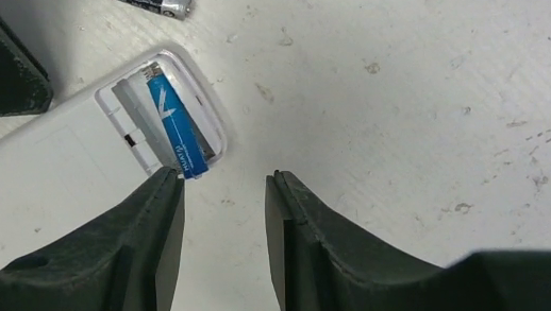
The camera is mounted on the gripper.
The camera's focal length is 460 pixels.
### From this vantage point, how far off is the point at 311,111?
The depth is 19.6 cm.

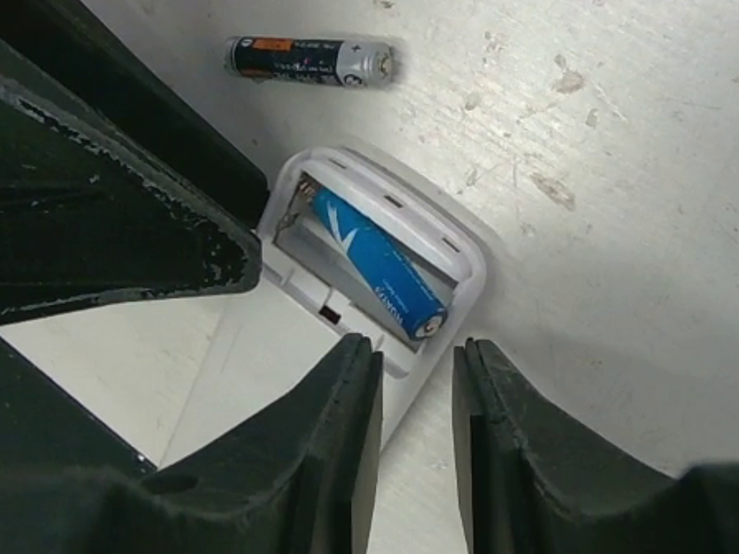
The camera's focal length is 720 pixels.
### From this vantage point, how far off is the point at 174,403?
The depth is 23.6 cm.

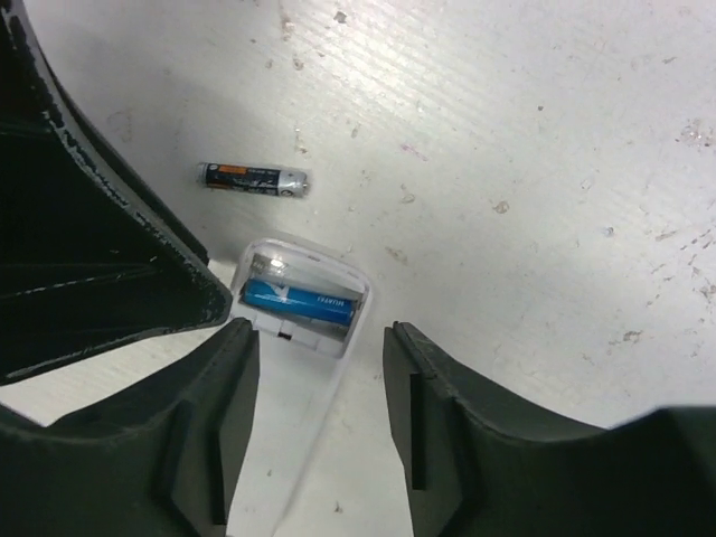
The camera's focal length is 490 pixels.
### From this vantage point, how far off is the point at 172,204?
The depth is 19.5 cm.

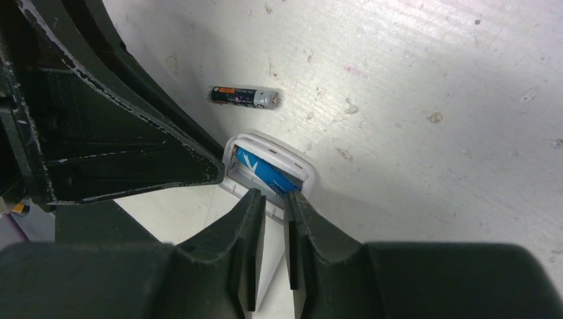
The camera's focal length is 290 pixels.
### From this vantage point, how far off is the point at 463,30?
The depth is 11.3 cm.

